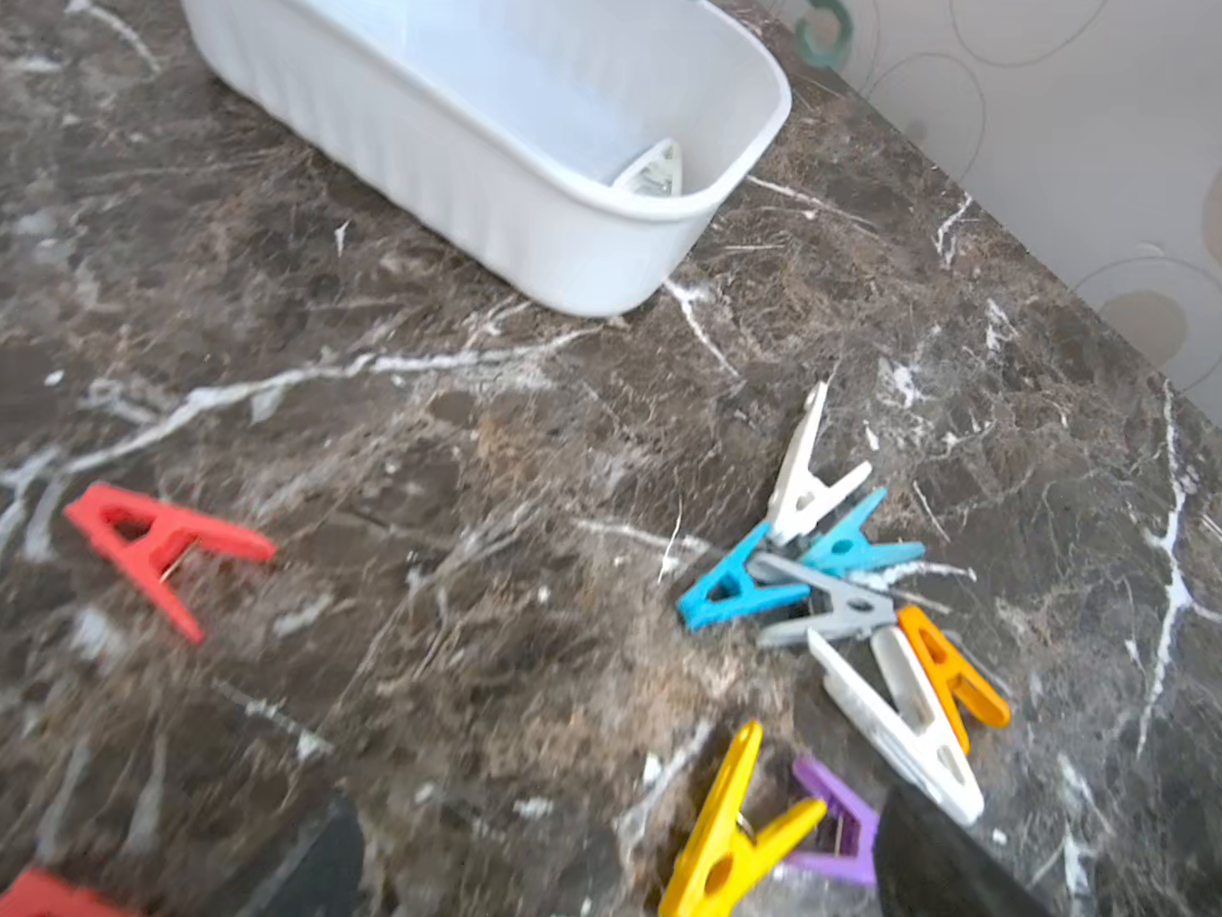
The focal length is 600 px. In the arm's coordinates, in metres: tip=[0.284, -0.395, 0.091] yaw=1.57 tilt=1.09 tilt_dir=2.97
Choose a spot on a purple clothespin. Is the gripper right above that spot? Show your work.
Purple clothespin: pixel (846, 864)
Spot straight below the gripper: (521, 856)
Gap right in the picture: about 0.093 m
Gap up in the picture: about -0.001 m
Picture right, in the arm's axes = (cos(yaw), sin(yaw)) = (cos(1.57), sin(1.57)) = (0.001, 1.000)
Picture up, in the arm's axes = (-sin(yaw), cos(yaw)) = (-1.000, 0.001)
Move = gap right * picture right + gap up * picture up = 0.093 * (0.001, 1.000) + (-0.001) * (-1.000, 0.001) = (0.001, 0.093) m
Target = tip + move = (0.284, -0.395) + (0.001, 0.093) = (0.285, -0.302) m
Distance to move = sqrt(0.001^2 + 0.093^2) = 0.093 m
Lined up (within 0.02 m)? 0.093 >= 0.02, so no
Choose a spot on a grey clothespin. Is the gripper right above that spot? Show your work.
Grey clothespin: pixel (864, 609)
Spot straight below the gripper: (521, 856)
Gap right in the picture: about 0.118 m
Gap up in the picture: about 0.074 m
Picture right, in the arm's axes = (cos(yaw), sin(yaw)) = (cos(1.57), sin(1.57)) = (0.001, 1.000)
Picture up, in the arm's axes = (-sin(yaw), cos(yaw)) = (-1.000, 0.001)
Move = gap right * picture right + gap up * picture up = 0.118 * (0.001, 1.000) + 0.074 * (-1.000, 0.001) = (-0.074, 0.118) m
Target = tip + move = (0.284, -0.395) + (-0.074, 0.118) = (0.210, -0.277) m
Distance to move = sqrt((-0.074)^2 + 0.118^2) = 0.139 m
Lined up (within 0.02 m)? 0.139 >= 0.02, so no
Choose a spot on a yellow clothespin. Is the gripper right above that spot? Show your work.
Yellow clothespin: pixel (720, 864)
Spot straight below the gripper: (521, 856)
Gap right in the picture: about 0.054 m
Gap up in the picture: about -0.002 m
Picture right, in the arm's axes = (cos(yaw), sin(yaw)) = (cos(1.57), sin(1.57)) = (0.001, 1.000)
Picture up, in the arm's axes = (-sin(yaw), cos(yaw)) = (-1.000, 0.001)
Move = gap right * picture right + gap up * picture up = 0.054 * (0.001, 1.000) + (-0.002) * (-1.000, 0.001) = (0.002, 0.054) m
Target = tip + move = (0.284, -0.395) + (0.002, 0.054) = (0.286, -0.341) m
Distance to move = sqrt(0.002^2 + 0.054^2) = 0.054 m
Lined up (within 0.02 m)? 0.054 >= 0.02, so no
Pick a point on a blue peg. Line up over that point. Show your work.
Blue peg: pixel (726, 595)
Spot straight below the gripper: (521, 856)
Gap right in the picture: about 0.066 m
Gap up in the picture: about 0.075 m
Picture right, in the arm's axes = (cos(yaw), sin(yaw)) = (cos(1.57), sin(1.57)) = (0.001, 1.000)
Picture up, in the arm's axes = (-sin(yaw), cos(yaw)) = (-1.000, 0.001)
Move = gap right * picture right + gap up * picture up = 0.066 * (0.001, 1.000) + 0.075 * (-1.000, 0.001) = (-0.075, 0.066) m
Target = tip + move = (0.284, -0.395) + (-0.075, 0.066) = (0.209, -0.329) m
Distance to move = sqrt((-0.075)^2 + 0.066^2) = 0.100 m
Lined up before the move (within 0.02 m)? 0.100 >= 0.02, so no
